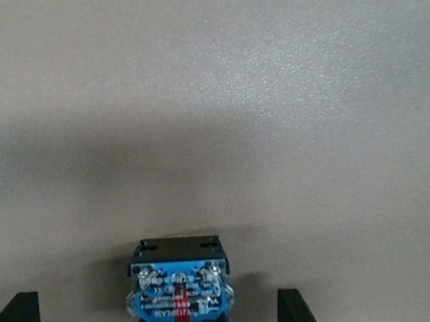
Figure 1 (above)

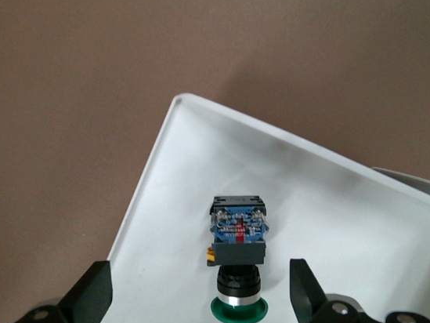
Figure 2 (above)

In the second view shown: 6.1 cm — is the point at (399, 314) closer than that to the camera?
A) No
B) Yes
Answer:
A
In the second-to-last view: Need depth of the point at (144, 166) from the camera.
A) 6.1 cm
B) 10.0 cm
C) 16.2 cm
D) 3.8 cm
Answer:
C
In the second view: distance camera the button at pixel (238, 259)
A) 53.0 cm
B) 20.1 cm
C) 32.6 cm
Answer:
B
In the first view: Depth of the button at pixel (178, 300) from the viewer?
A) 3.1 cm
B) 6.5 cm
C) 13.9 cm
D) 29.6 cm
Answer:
C
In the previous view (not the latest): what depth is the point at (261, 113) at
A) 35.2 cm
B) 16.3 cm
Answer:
B
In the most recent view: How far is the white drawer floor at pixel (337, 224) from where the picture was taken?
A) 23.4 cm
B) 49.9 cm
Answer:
A
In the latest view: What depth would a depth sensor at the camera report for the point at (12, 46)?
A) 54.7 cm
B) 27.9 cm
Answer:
B
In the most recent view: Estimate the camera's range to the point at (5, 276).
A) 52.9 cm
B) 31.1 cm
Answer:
B
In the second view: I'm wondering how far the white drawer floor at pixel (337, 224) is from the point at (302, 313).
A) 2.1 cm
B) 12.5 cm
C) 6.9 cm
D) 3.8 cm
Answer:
B
